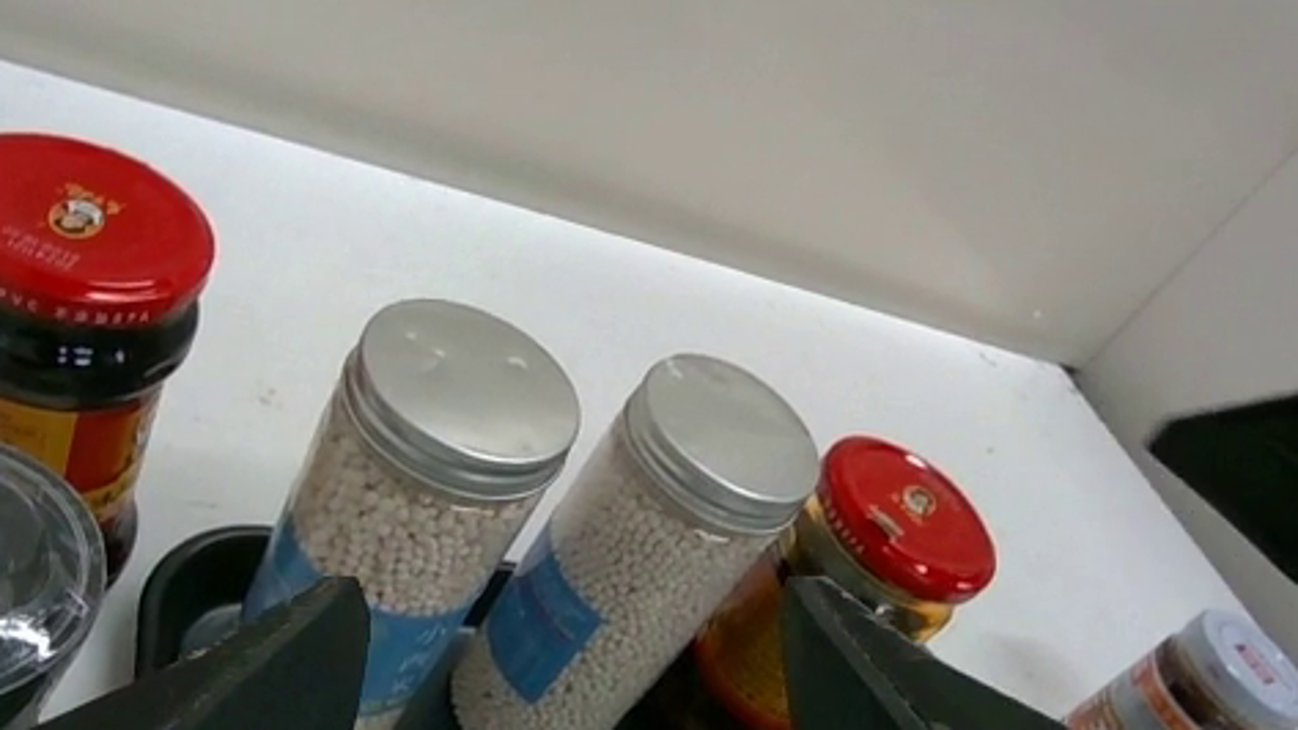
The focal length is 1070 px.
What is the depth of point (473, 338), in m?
0.270
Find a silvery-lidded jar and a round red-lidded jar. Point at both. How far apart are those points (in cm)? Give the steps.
Silvery-lidded jar: at (448, 426), depth ≈ 24.3 cm
Round red-lidded jar: at (59, 267), depth ≈ 24.1 cm
Gap in the image plane ≈ 9.6 cm
Depth gap = 24.3 - 24.1 = 0.2 cm
Straight-line distance = √(gap in the image plane² + depth gap²) = √(9.6² + 0.2²) = 9.6 cm
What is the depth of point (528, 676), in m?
0.338
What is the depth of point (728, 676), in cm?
36.5
